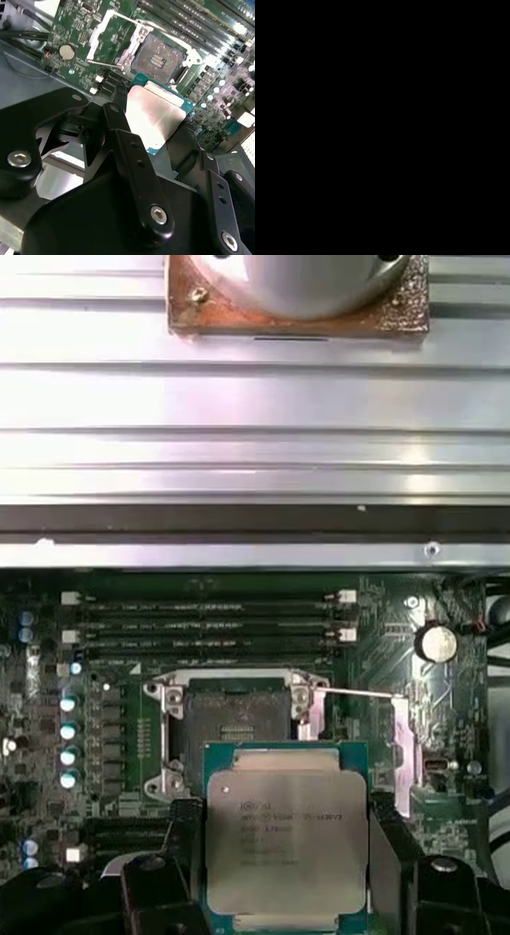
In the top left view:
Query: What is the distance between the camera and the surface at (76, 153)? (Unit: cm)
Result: Somewhere near 19.9 centimetres.
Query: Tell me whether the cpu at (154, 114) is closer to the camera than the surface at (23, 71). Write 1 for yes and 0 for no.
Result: 1
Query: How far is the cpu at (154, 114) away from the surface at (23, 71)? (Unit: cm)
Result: 21.7 centimetres
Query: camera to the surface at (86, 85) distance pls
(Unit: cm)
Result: About 31.5 centimetres.
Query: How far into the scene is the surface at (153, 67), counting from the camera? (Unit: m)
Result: Estimated at 0.289 metres.
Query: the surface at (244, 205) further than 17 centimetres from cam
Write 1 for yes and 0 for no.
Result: 0
